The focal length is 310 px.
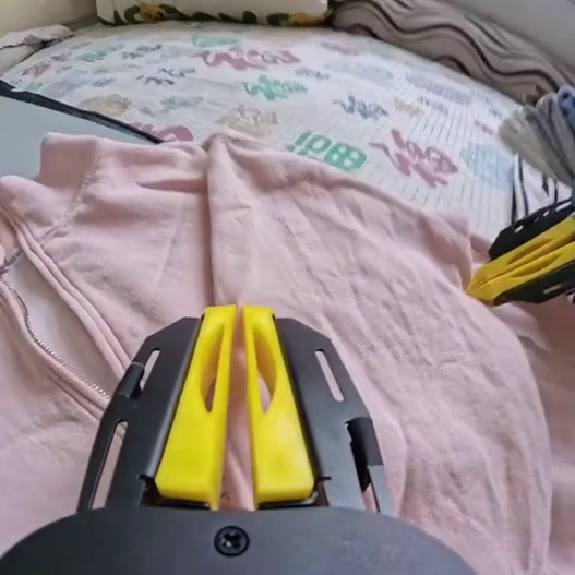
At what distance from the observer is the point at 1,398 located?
20.4 cm

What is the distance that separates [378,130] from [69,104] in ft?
2.541

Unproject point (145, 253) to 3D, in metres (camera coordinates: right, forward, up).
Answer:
(-0.150, 0.301, 0.038)

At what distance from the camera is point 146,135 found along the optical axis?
1.569 feet

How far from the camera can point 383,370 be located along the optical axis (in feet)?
0.907

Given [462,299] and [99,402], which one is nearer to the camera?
[99,402]

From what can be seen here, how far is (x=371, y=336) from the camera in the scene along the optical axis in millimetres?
293

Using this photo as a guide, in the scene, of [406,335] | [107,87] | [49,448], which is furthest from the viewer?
[107,87]

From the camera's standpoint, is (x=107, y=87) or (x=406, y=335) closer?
(x=406, y=335)

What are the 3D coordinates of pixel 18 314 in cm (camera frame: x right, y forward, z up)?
(-27.1, 23.1, -2.5)

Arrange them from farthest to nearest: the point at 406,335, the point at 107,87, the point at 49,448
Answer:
the point at 107,87 > the point at 406,335 > the point at 49,448

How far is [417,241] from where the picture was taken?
369 mm

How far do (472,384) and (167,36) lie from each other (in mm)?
1508

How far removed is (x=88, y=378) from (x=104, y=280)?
101mm

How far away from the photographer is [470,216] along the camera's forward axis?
0.456 meters

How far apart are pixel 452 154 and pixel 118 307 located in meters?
0.662

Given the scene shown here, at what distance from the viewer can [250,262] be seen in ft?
1.001

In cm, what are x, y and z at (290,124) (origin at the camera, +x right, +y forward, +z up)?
(1.4, 53.9, 30.8)

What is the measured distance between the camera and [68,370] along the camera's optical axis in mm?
224

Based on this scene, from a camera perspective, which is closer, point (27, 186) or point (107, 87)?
point (27, 186)

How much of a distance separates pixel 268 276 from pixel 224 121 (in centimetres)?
39.2

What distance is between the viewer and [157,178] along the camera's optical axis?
36.1 cm

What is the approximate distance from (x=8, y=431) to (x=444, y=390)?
1.410 ft
